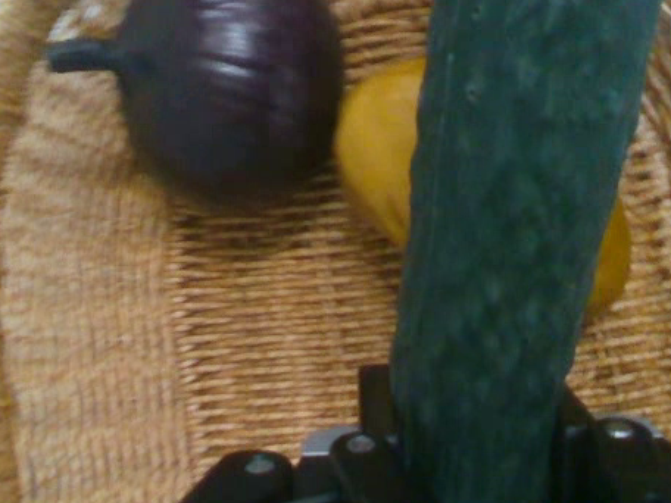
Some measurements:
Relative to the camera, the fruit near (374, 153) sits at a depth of 9.6 in.
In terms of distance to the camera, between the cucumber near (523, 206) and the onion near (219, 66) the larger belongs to the onion.
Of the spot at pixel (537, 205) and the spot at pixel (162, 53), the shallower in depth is the spot at pixel (537, 205).
